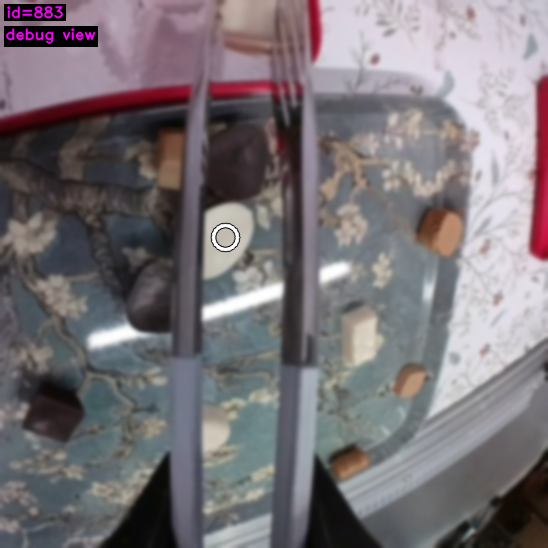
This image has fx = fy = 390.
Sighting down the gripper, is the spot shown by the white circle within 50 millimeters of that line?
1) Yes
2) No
1) Yes
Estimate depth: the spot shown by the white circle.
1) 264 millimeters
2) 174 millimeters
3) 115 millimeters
2) 174 millimeters
